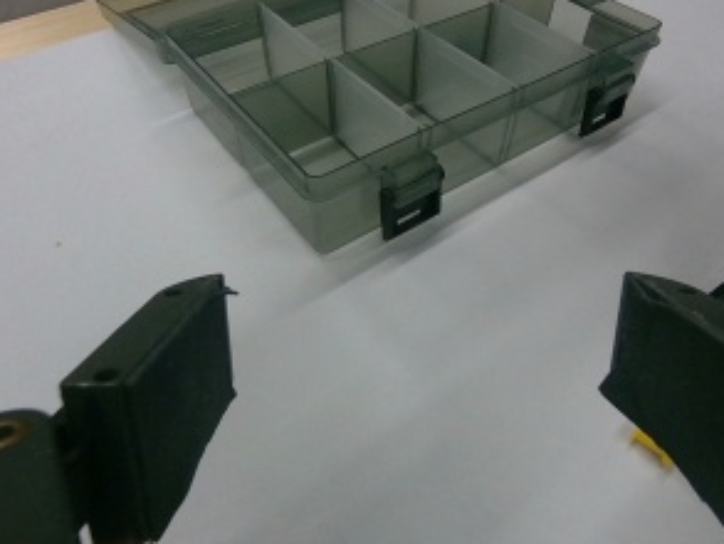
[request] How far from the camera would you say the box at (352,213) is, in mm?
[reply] About 202 mm
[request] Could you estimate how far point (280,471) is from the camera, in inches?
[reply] About 6 in
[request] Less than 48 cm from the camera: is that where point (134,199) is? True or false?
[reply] True
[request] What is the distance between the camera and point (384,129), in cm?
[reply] About 22 cm
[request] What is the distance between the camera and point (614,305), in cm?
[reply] About 20 cm
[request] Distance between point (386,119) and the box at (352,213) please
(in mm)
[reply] About 44 mm
